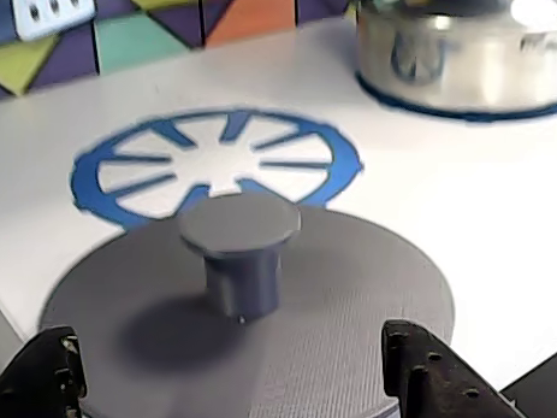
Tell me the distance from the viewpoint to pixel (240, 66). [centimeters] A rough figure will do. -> 37 cm.
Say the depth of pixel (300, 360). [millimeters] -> 168 mm.
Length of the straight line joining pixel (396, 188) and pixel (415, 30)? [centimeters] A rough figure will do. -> 8 cm.
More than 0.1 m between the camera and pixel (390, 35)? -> Yes.
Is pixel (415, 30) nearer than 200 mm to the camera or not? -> No.
